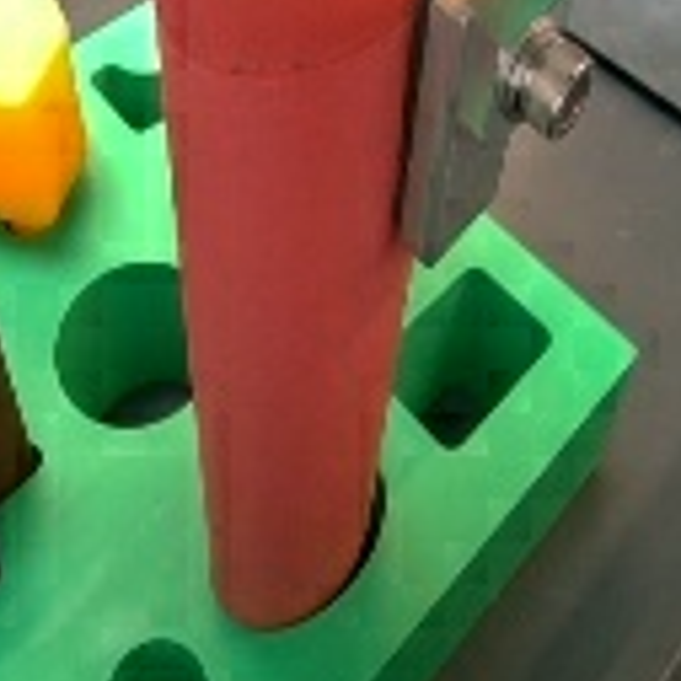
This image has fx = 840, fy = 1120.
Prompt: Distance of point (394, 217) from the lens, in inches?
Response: 5.5in

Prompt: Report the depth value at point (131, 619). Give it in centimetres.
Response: 22.2cm

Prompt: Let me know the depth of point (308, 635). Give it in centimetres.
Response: 22.2cm

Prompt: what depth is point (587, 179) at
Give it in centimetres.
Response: 38.8cm

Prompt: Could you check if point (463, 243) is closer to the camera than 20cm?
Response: no

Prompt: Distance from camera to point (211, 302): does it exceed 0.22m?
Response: no

